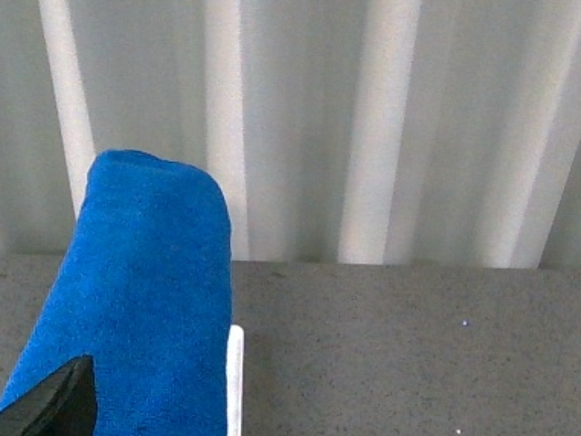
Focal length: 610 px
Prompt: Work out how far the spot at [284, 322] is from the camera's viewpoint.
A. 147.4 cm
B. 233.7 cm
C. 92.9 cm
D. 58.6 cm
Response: D.

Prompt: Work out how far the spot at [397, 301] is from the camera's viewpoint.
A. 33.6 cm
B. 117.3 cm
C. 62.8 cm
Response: C.

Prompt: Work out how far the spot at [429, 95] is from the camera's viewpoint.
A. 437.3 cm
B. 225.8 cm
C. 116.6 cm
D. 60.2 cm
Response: D.

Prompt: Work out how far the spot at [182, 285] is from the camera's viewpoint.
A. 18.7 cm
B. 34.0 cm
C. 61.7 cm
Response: B.

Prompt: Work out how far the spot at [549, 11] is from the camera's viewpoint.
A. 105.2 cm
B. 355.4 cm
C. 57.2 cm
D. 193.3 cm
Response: C.

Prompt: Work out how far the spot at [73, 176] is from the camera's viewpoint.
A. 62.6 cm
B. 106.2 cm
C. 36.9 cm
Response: A.

